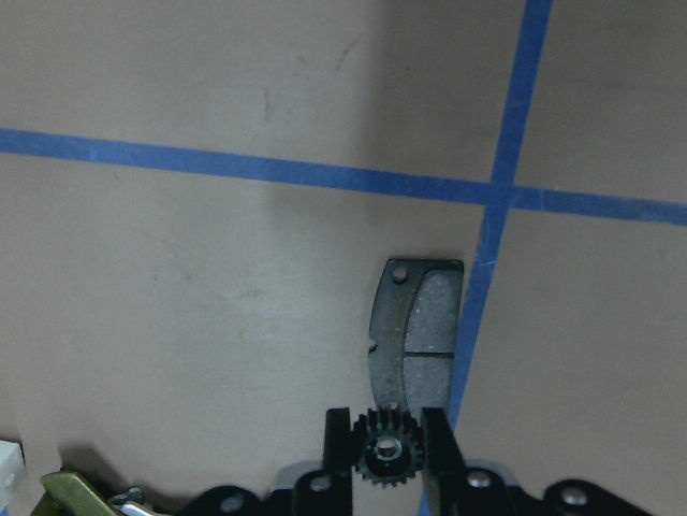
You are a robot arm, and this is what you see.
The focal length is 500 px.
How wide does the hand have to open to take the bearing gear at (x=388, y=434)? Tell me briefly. My estimate is 1.7cm.
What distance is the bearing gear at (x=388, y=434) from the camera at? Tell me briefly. 14.1cm, roughly.
